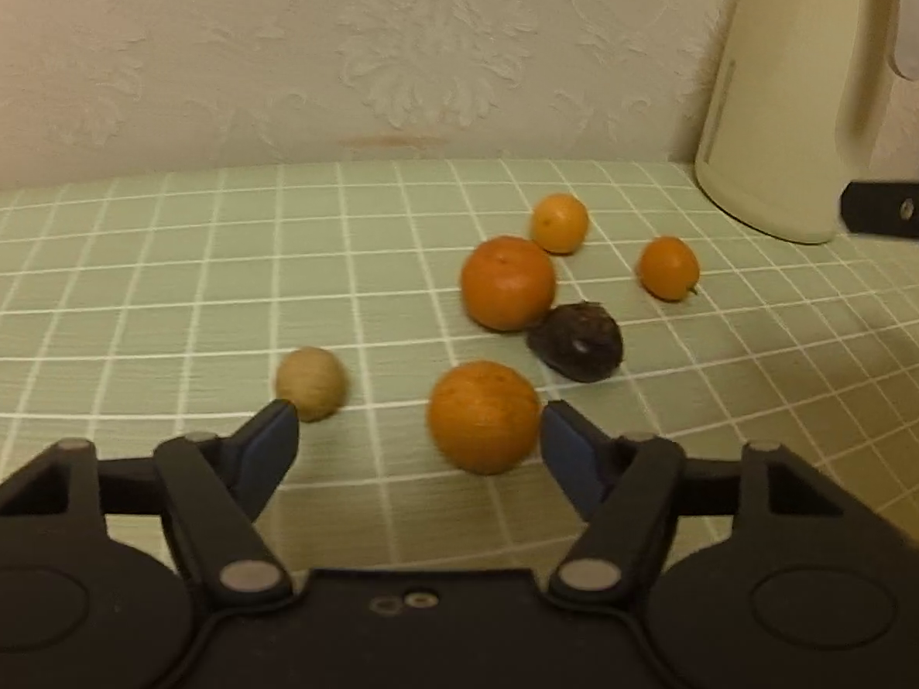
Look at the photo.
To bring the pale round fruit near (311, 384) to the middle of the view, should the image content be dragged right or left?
right
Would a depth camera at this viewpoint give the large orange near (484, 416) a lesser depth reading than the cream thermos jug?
yes
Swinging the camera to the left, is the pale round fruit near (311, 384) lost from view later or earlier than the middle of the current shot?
later
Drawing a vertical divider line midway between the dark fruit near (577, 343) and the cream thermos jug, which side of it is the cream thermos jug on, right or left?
right
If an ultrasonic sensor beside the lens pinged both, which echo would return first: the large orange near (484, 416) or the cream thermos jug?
the large orange
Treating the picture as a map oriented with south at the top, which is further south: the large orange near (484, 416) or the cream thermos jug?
the cream thermos jug
